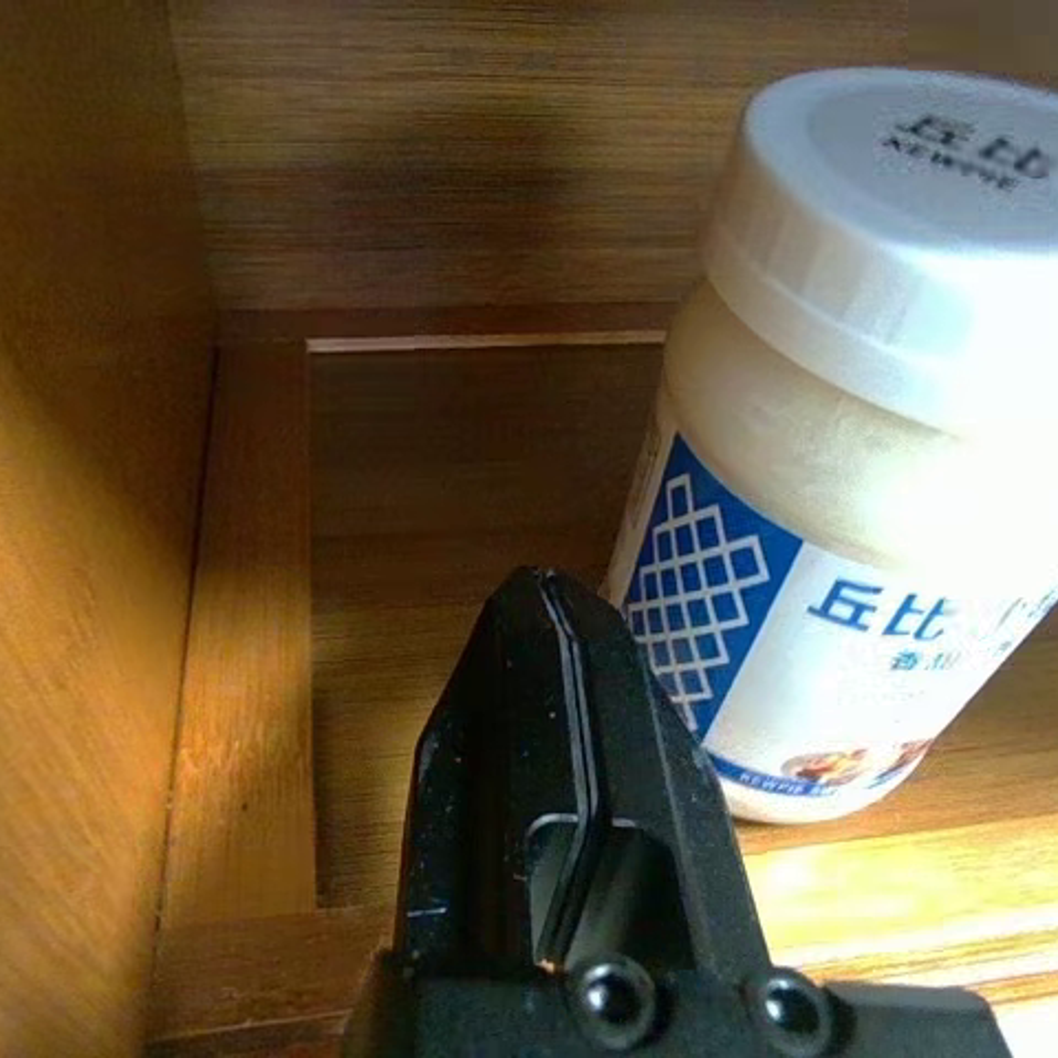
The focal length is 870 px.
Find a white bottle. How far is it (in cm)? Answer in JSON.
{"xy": [922, 402], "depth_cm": 8.2}
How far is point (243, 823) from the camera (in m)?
0.138
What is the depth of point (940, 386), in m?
0.080
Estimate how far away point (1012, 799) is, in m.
0.156
